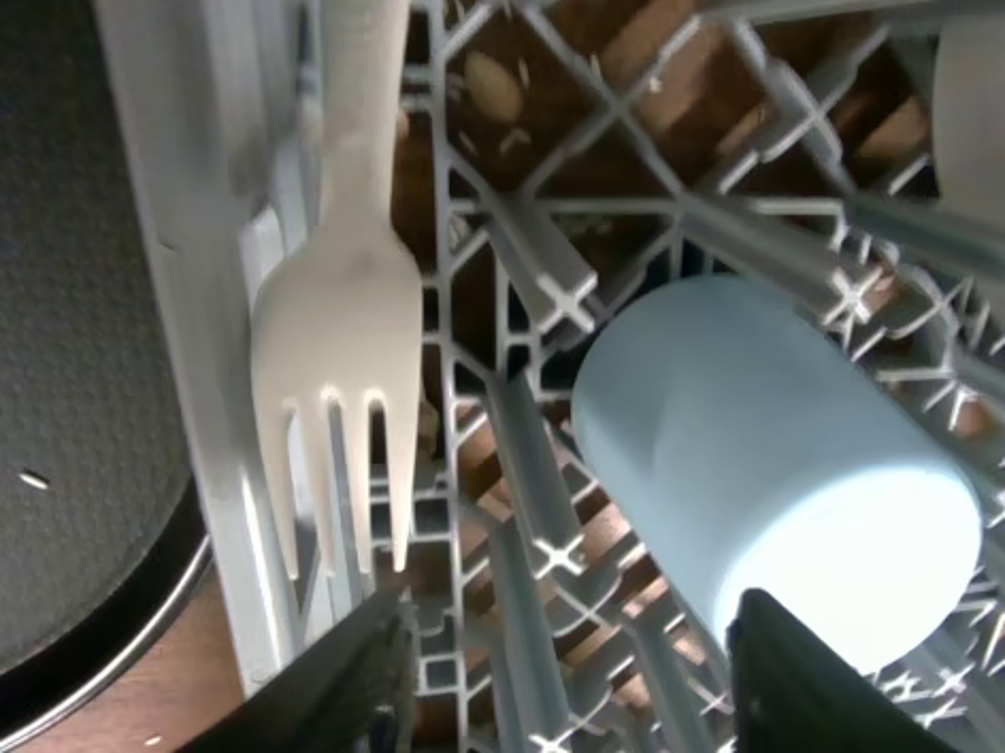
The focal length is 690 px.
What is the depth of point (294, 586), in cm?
12.9
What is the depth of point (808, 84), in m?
0.191
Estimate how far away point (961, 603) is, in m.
0.285
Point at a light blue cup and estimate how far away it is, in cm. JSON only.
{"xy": [788, 490], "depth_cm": 12.4}
